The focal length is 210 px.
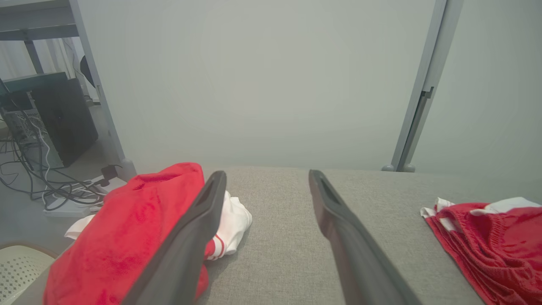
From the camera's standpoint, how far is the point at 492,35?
52.3 centimetres

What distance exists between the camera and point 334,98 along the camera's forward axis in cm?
62.3

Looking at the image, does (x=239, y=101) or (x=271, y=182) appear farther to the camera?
(x=239, y=101)

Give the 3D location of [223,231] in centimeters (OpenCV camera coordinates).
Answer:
(-5.2, 9.4, 23.5)

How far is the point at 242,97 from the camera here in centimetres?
63.4

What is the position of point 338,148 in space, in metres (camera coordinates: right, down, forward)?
(0.224, 0.002, 0.691)

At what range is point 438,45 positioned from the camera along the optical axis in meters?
0.55

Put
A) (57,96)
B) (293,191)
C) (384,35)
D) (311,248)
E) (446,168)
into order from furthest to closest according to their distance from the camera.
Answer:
(57,96) → (446,168) → (384,35) → (293,191) → (311,248)

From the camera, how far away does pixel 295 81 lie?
0.61 meters

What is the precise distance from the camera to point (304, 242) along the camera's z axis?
255 mm

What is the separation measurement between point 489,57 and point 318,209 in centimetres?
80.0

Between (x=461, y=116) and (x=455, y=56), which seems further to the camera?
(x=461, y=116)

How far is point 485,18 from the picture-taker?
1.670 ft

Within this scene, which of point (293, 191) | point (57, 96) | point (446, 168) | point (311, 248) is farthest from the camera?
point (57, 96)

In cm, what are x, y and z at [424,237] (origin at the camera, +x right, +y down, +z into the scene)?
(19.4, 11.2, 25.7)

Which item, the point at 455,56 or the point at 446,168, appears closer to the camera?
the point at 455,56

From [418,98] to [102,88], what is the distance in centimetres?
96.6

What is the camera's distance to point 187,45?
0.57m

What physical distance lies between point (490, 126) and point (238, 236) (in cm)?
84.5

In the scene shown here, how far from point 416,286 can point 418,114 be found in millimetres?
591

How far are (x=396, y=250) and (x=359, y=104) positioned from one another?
476mm

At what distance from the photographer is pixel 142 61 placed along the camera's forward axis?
592mm

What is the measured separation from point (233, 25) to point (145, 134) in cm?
45.5
